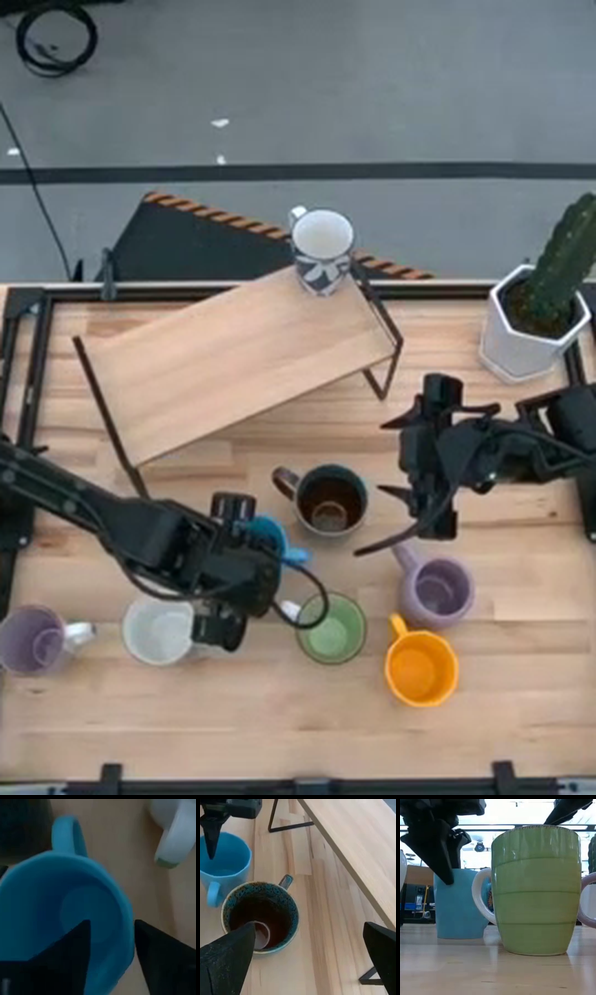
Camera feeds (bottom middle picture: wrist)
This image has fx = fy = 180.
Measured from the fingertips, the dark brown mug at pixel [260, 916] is 21.5 centimeters away.
